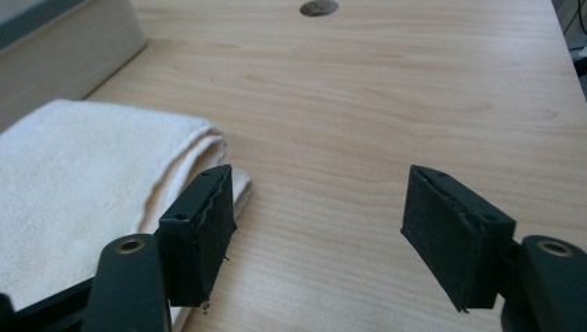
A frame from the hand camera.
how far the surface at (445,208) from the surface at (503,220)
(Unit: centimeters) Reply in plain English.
Best guess: 1.4 centimeters.
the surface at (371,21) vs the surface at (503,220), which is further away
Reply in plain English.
The farther one is the surface at (371,21).
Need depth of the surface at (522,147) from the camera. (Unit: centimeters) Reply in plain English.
Close to 20.1 centimeters.
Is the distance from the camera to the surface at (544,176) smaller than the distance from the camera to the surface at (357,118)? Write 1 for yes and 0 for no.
1
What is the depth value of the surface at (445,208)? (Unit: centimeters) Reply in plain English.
It's 7.8 centimeters away.
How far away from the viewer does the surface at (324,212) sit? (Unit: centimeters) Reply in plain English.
Depth: 18.9 centimeters.
